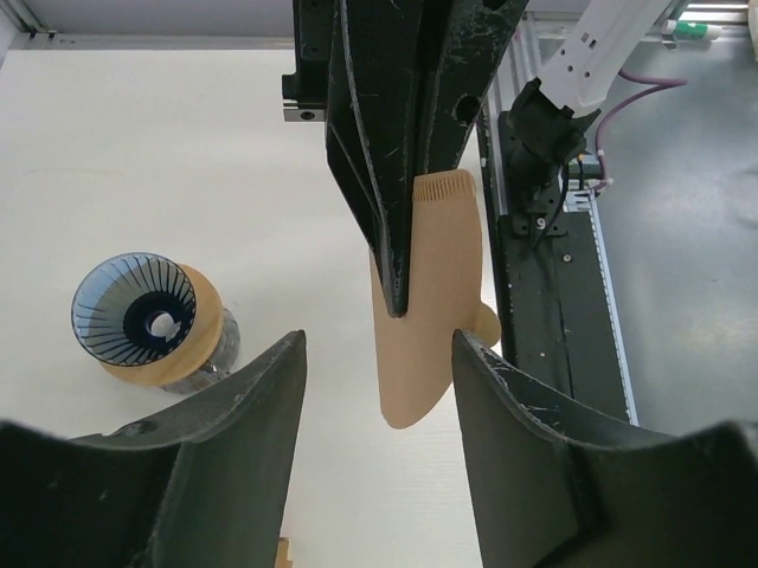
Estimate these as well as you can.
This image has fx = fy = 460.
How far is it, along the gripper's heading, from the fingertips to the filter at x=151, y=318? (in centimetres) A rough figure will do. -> 18 centimetres
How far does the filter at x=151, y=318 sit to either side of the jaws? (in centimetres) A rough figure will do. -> left: 22 centimetres
